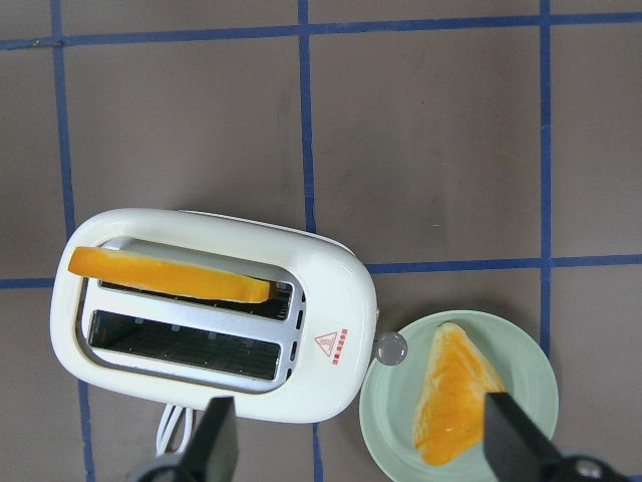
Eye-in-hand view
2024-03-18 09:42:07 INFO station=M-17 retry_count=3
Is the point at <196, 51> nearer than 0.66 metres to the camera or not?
yes
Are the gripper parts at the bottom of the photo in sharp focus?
No, they're blurry.
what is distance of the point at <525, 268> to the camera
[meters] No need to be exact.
The depth is 0.48 metres.
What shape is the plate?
The plate is round.
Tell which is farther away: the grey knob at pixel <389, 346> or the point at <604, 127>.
the point at <604, 127>
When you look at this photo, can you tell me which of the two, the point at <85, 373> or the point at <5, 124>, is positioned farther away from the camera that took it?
I think the point at <5, 124>.
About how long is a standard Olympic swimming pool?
50 metres
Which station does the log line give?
M-17
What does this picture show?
A white two-slot toaster with an orange-yellow slice in one slot sits on a tiled surface beside a pale green plate holding another orange-yellow piece, with dark gripper parts at the bottom edge.
